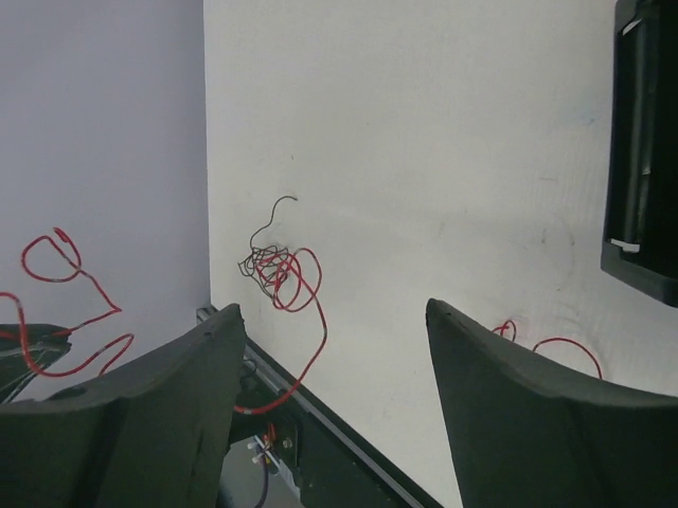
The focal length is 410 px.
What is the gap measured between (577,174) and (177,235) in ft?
2.32

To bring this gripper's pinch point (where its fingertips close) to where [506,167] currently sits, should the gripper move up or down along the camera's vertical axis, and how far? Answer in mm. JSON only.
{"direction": "up", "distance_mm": 76}

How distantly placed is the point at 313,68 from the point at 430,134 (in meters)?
0.18

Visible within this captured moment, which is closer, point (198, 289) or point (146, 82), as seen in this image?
point (146, 82)

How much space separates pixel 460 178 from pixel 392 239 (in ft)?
0.28

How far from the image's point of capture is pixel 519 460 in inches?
2.89

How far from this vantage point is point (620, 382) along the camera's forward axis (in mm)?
219

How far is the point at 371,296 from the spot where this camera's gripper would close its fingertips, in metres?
0.24

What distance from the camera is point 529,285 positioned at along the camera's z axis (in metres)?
0.26

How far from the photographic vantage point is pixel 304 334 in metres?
0.49

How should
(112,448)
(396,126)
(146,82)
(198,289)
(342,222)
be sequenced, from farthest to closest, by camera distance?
1. (198,289)
2. (146,82)
3. (342,222)
4. (396,126)
5. (112,448)

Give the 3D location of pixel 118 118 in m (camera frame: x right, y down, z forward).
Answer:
(-0.369, -0.236, 0.682)

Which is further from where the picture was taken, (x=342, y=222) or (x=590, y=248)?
(x=342, y=222)

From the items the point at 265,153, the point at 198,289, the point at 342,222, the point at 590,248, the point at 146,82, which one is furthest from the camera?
the point at 198,289

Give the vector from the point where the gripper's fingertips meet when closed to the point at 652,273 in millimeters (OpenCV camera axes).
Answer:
(117, -12, 3)

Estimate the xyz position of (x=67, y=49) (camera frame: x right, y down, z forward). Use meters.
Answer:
(-0.415, -0.320, 0.621)

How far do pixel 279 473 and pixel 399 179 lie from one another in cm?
47.2

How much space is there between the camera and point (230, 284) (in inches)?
26.56

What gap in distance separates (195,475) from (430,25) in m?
0.31

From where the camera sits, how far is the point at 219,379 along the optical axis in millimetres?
113

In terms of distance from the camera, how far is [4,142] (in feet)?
1.98

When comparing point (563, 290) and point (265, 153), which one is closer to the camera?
point (563, 290)

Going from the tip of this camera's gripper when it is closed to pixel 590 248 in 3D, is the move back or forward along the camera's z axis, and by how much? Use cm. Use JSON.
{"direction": "forward", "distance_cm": 7.5}

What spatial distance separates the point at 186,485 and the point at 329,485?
0.44 m

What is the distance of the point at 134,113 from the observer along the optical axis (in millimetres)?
693

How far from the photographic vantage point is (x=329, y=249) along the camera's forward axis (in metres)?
0.43

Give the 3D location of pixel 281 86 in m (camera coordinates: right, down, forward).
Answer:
(-0.068, -0.201, 0.476)
